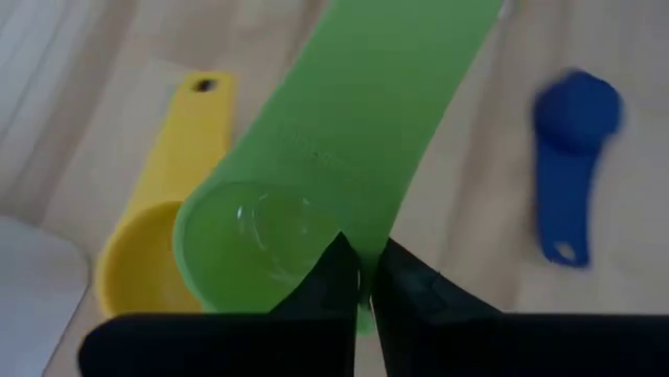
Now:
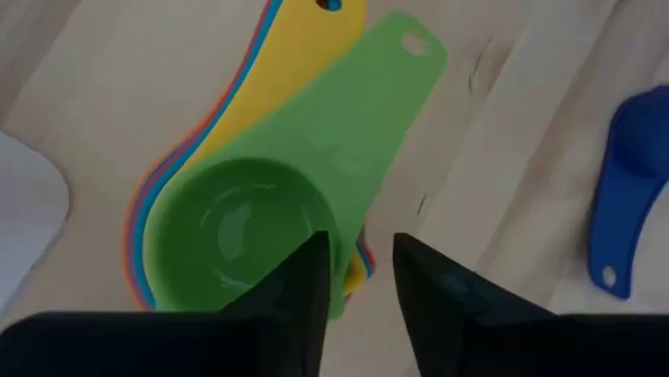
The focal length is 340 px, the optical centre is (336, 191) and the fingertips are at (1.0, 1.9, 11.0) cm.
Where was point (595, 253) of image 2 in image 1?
[546, 233]
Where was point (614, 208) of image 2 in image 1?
[555, 188]
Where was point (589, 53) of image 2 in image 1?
[494, 61]
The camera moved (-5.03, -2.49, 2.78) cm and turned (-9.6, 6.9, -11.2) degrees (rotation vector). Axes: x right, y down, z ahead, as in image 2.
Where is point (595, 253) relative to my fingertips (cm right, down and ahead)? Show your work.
Match in image 1: (546, 233)
Lens distortion: small
Without the rotation = (546, 233) rotated by (9.6, -6.9, 11.2) degrees = (485, 208)
Parallax in x = 485 − 595 = -110 px
Pixels from centre = 485 − 336 = 149 px
Depth = (focal length × move right − pixels from centre × move ahead) ÷ parallax = (340 × (-5.03) − 149 × 2.78) ÷ (-110) = (-1710.2 − 414.22) ÷ (-110) = -2124.42 ÷ (-110) = 19.3 cm
Right of the camera ≈ 14.9 cm
Down from the camera ≈ 3.6 cm
Offset = (right, down, depth) − fingertips = (14.9, 3.6, 19.3) − (1.0, 1.9, 11.0) = (13.9, 1.7, 8.3) cm
Would the fingertips close on that exact spot? no
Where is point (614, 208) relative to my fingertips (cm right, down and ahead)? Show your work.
Match in image 1: (555, 188)
Lens distortion: small
Without the rotation = (555, 188) rotated by (9.6, -6.9, 11.2) degrees = (504, 169)
Parallax in x = 504 − 614 = -110 px
Pixels from centre = 504 − 336 = 168 px
Depth = (focal length × move right − pixels from centre × move ahead) ÷ parallax = (340 × (-5.03) − 168 × 2.78) ÷ (-110) = (-1710.2 − 467.04) ÷ (-110) = -2177.24 ÷ (-110) = 19.8 cm
Right of the camera ≈ 16.4 cm
Down from the camera ≈ 1.0 cm
Offset = (right, down, depth) − fingertips = (16.4, 1.0, 19.8) − (1.0, 1.9, 11.0) = (15.4, -0.9, 8.8) cm
Would the fingertips close on that exact spot? no
